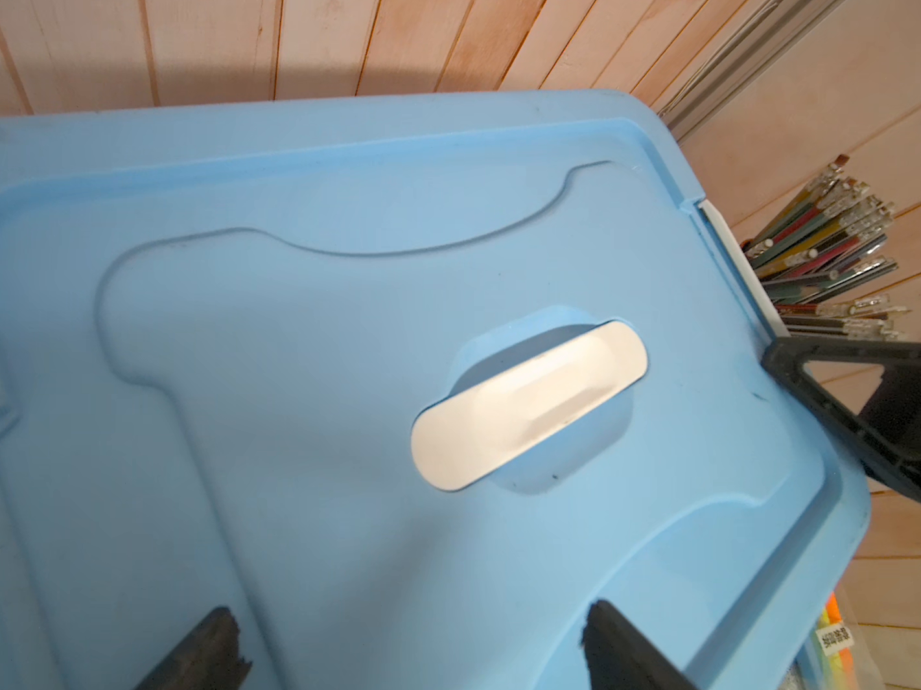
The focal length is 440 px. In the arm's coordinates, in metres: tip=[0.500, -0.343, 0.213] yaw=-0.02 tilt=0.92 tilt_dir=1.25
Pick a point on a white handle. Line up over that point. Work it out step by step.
White handle: pixel (494, 420)
Going straight down, the gripper lands at: (376, 624)
Error right in the picture ≈ 0.037 m
Error up in the picture ≈ 0.054 m
Picture right, in the arm's axes = (cos(yaw), sin(yaw)) = (cos(-0.02), sin(-0.02)) = (1.000, -0.020)
Picture up, in the arm's axes = (-sin(yaw), cos(yaw)) = (0.020, 1.000)
Move = error right × picture right + error up × picture up = 0.037 × (1.000, -0.020) + 0.054 × (0.020, 1.000) = (0.038, 0.053) m
Target = tip + move = (0.500, -0.343) + (0.038, 0.053) = (0.538, -0.290) m
Length of the move = √(0.038² + 0.053²) = 0.065 m
Lined up before the move (within 0.02 m)? 0.065 ≥ 0.02, so no
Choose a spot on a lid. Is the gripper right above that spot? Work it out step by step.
Lid: pixel (152, 317)
Going straight down, the gripper lands at: (376, 624)
Error right in the picture ≈ -0.063 m
Error up in the picture ≈ 0.068 m
Picture right, in the arm's axes = (cos(yaw), sin(yaw)) = (cos(-0.02), sin(-0.02)) = (1.000, -0.020)
Picture up, in the arm's axes = (-sin(yaw), cos(yaw)) = (0.020, 1.000)
Move = error right × picture right + error up × picture up = -0.063 × (1.000, -0.020) + 0.068 × (0.020, 1.000) = (-0.062, 0.069) m
Target = tip + move = (0.500, -0.343) + (-0.062, 0.069) = (0.438, -0.274) m
Length of the move = √((-0.062)² + 0.069²) = 0.093 m
Lined up (within 0.02 m)? 0.093 ≥ 0.02, so no
